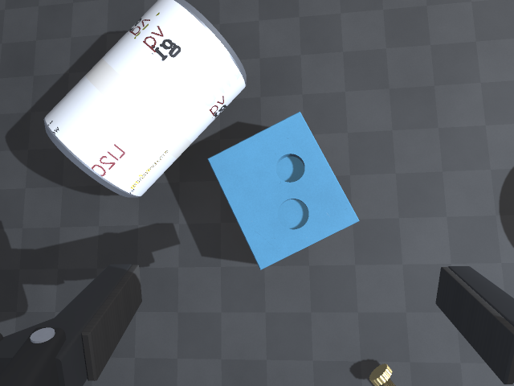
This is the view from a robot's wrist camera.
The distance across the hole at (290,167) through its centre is 1.7 cm.
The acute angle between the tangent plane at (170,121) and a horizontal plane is 55°.
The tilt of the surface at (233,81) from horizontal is 77°.
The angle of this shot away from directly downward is 10°.
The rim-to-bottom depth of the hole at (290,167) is 0.7 cm.
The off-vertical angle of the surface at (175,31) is 85°.
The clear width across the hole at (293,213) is 1.8 cm.
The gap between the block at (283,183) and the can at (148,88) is 1.9 cm.
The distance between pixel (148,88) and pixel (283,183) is 9.3 cm.
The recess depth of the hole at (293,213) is 0.3 cm.
